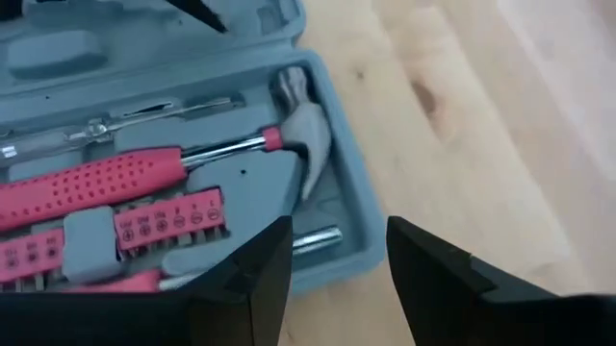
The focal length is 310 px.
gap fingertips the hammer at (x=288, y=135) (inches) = 3
